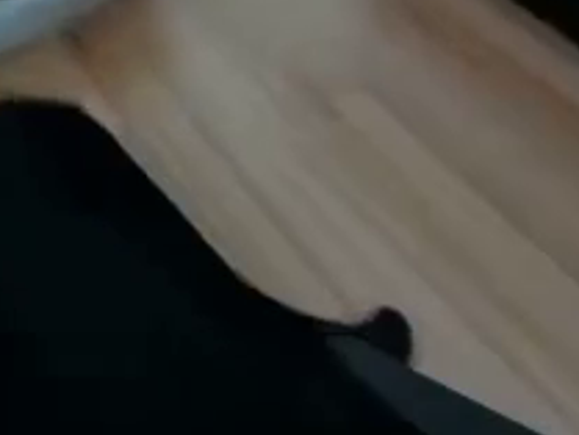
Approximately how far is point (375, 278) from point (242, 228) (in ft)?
0.17

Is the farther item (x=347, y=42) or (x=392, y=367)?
(x=347, y=42)

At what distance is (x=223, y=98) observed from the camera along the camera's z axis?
410 mm

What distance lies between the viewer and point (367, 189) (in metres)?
0.39

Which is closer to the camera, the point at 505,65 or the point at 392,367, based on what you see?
the point at 392,367

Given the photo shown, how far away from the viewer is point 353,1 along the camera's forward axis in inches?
19.45

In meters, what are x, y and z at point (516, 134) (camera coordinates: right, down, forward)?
(0.097, -0.037, 0.441)

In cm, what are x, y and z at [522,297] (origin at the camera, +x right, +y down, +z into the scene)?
(8.3, 3.0, 36.7)

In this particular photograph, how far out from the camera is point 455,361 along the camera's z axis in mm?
337

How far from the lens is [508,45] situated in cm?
49.4

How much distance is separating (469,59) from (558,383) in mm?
191

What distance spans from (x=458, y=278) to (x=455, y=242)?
0.02 m

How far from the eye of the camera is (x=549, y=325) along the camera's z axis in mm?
362

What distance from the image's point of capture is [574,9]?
51.1 cm

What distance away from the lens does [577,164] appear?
1.428ft

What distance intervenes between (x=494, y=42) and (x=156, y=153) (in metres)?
0.20

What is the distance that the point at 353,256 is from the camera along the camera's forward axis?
1.182ft

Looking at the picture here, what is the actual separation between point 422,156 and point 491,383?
0.12 metres

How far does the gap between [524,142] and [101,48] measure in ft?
0.64

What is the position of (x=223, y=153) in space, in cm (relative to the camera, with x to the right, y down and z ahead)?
(-2.9, -2.7, 38.4)

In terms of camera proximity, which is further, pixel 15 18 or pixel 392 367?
pixel 15 18
